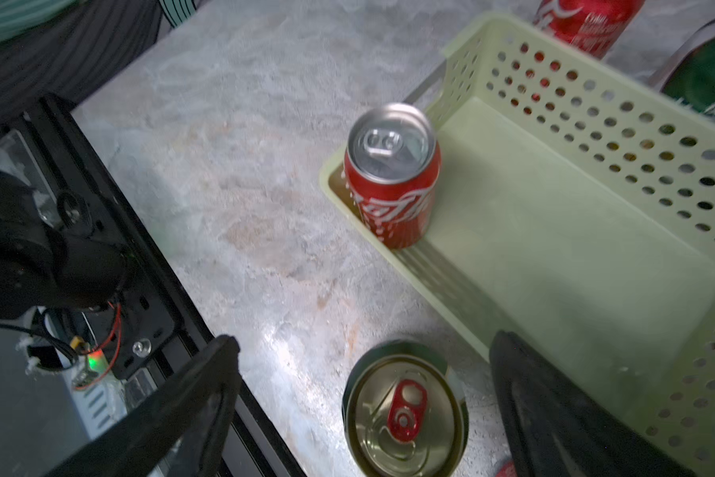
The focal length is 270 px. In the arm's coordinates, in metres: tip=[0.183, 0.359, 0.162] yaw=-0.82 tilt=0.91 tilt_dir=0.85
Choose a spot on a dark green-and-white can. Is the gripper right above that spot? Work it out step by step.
Dark green-and-white can: at (404, 406)
Going straight down, the gripper lands at: (376, 381)
Offset right in the picture ≈ 0.016 m
Offset up in the picture ≈ -0.012 m
Picture right, in the arm's axes = (cos(yaw), sin(yaw)) = (cos(-0.82), sin(-0.82)) = (0.682, -0.731)
Picture up, in the arm's axes = (-sin(yaw), cos(yaw)) = (0.731, 0.682)
Move = offset right * picture right + offset up * picture up = 0.016 * (0.682, -0.731) + (-0.012) * (0.731, 0.682) = (0.002, -0.020) m
Goal = tip + move = (0.183, 0.359) + (0.002, -0.020) = (0.185, 0.339) m
Distance to move = sqrt(0.002^2 + (-0.020)^2) = 0.02010 m
Lined up (within 0.02 m)? 0.02010 >= 0.02, so no
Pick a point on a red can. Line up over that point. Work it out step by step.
Red can: at (393, 151)
Going straight down, the gripper lands at: (376, 381)
Offset right in the picture ≈ 0.016 m
Offset up in the picture ≈ 0.127 m
Picture right, in the arm's axes = (cos(yaw), sin(yaw)) = (cos(-0.82), sin(-0.82)) = (0.682, -0.731)
Picture up, in the arm's axes = (-sin(yaw), cos(yaw)) = (0.731, 0.682)
Move = offset right * picture right + offset up * picture up = 0.016 * (0.682, -0.731) + 0.127 * (0.731, 0.682) = (0.104, 0.075) m
Goal = tip + move = (0.183, 0.359) + (0.104, 0.075) = (0.287, 0.434) m
Distance to move = sqrt(0.104^2 + 0.075^2) = 0.128 m
Lined up before moving (within 0.02 m)? 0.128 >= 0.02, so no
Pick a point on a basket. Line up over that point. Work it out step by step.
Basket: at (576, 247)
Going straight down, the gripper lands at: (376, 381)
Offset right in the picture ≈ 0.182 m
Offset up in the picture ≈ 0.104 m
Picture right, in the arm's axes = (cos(yaw), sin(yaw)) = (cos(-0.82), sin(-0.82)) = (0.682, -0.731)
Picture up, in the arm's axes = (-sin(yaw), cos(yaw)) = (0.731, 0.682)
Move = offset right * picture right + offset up * picture up = 0.182 * (0.682, -0.731) + 0.104 * (0.731, 0.682) = (0.200, -0.062) m
Goal = tip + move = (0.183, 0.359) + (0.200, -0.062) = (0.383, 0.297) m
Distance to move = sqrt(0.200^2 + (-0.062)^2) = 0.209 m
Lined up before moving (within 0.02 m)? 0.209 >= 0.02, so no
